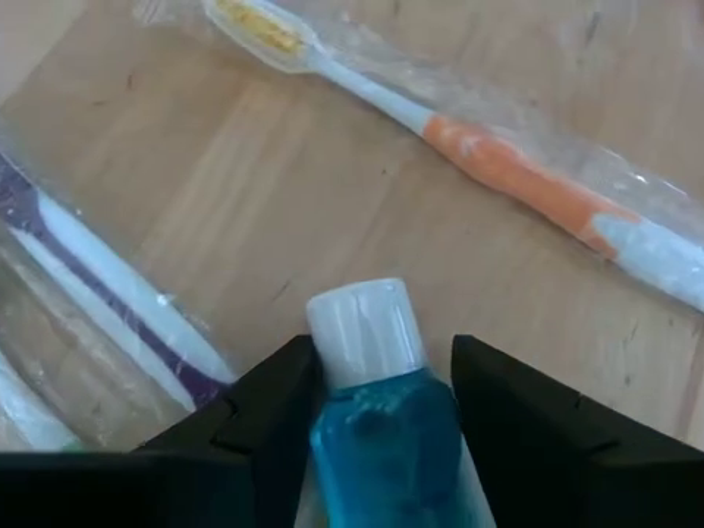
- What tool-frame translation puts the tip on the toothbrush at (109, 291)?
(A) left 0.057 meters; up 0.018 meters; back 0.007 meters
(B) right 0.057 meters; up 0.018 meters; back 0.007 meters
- (A)
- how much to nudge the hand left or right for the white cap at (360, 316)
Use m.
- Left 0.005 meters.
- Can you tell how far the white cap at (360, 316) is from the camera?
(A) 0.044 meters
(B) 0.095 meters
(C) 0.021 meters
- (B)
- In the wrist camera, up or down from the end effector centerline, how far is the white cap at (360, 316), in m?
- Up 0.014 meters.
